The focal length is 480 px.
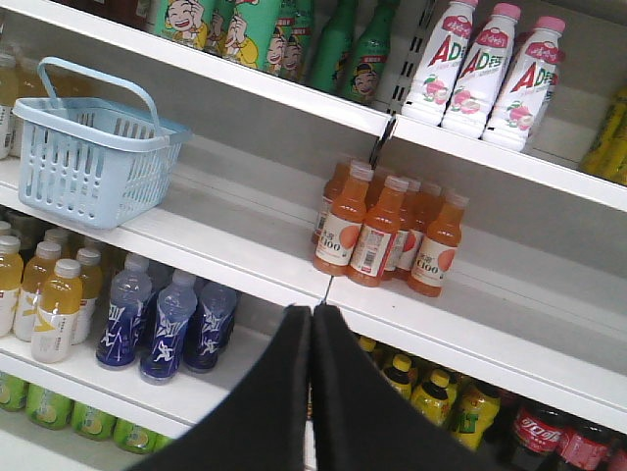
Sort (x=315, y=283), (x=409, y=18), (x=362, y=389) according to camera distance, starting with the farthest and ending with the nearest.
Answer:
(x=409, y=18) > (x=315, y=283) > (x=362, y=389)

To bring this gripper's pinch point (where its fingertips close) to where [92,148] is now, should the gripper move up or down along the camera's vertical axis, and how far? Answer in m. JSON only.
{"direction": "up", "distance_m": 0.131}

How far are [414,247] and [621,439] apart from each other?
51.5 cm

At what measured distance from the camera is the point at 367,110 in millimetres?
669

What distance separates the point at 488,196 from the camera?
1.009 m

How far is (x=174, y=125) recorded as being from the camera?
0.907 metres

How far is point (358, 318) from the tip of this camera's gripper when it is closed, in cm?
63.7

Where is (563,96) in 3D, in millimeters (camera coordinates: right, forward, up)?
(483, 936, 238)

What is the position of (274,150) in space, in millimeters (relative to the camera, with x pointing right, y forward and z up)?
(-81, 1055, 153)

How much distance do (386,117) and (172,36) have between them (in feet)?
1.081

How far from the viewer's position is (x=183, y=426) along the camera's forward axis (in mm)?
827

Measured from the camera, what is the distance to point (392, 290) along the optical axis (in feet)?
2.855

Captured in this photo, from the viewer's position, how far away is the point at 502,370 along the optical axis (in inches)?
28.47

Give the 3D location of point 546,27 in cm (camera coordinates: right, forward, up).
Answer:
(33.7, 70.2, 27.8)

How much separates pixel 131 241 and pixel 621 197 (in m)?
0.703

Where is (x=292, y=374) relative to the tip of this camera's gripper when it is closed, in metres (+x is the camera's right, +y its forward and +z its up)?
(-0.003, -0.036, 0.003)

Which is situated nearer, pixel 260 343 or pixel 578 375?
pixel 578 375

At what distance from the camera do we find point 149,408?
2.750ft

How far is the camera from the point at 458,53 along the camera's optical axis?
717mm

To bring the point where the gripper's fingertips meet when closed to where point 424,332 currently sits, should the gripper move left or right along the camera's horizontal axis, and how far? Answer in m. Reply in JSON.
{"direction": "right", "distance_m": 0.175}

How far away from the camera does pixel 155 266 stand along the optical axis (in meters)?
0.893

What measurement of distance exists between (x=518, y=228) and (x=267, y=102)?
1.925 feet

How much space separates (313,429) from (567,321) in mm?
1079

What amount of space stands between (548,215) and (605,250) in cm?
13.6

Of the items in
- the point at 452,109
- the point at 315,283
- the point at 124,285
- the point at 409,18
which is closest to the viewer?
the point at 452,109
